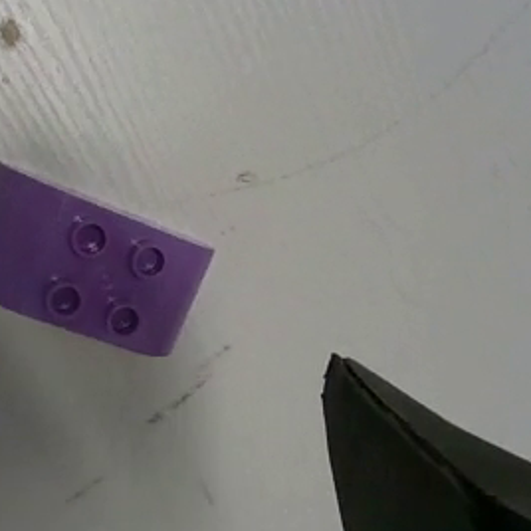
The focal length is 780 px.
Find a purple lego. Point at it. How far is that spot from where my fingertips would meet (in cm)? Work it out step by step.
Where the fingertips would meet: at (128, 375), depth ≈ 14.9 cm
Purple lego: at (52, 256), depth ≈ 18.5 cm
Forward = object depth − fingertip depth = 18.5 − 14.9 = 3.6 cm
Right of the fingertips ≈ -2.0 cm
Down from the fingertips ≈ -2.4 cm
Straight-line distance = √(forward² + right² + down²) = √(3.6² + (-2.0)² + (-2.4)²) = 4.8 cm
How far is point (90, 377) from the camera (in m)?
0.22
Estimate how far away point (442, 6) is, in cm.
22.3
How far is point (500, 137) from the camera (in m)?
0.24
